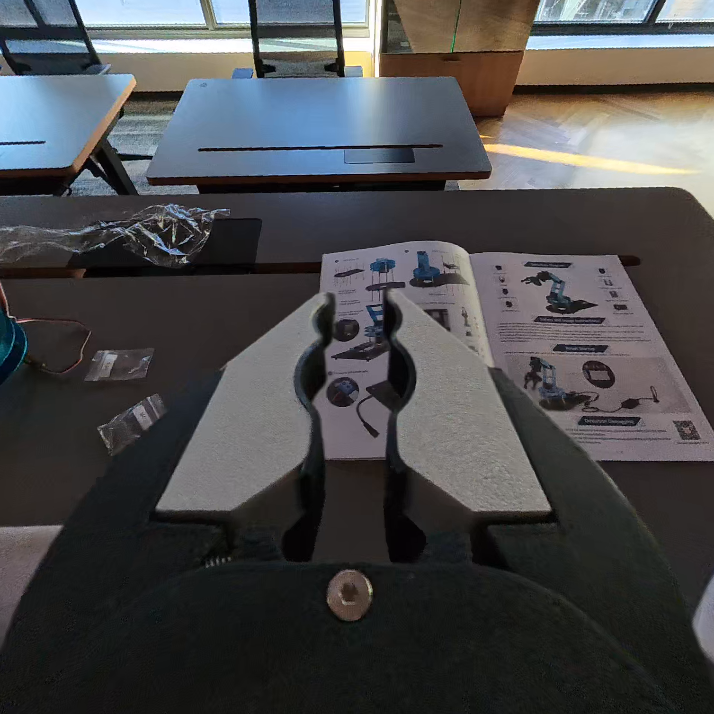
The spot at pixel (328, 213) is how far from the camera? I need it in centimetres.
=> 57.3
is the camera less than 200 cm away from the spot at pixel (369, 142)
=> Yes
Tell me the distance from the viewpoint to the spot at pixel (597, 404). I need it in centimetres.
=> 40.9
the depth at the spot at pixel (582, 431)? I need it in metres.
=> 0.393
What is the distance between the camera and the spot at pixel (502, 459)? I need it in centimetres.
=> 7.4
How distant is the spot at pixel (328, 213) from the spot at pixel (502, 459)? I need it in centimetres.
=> 56.0
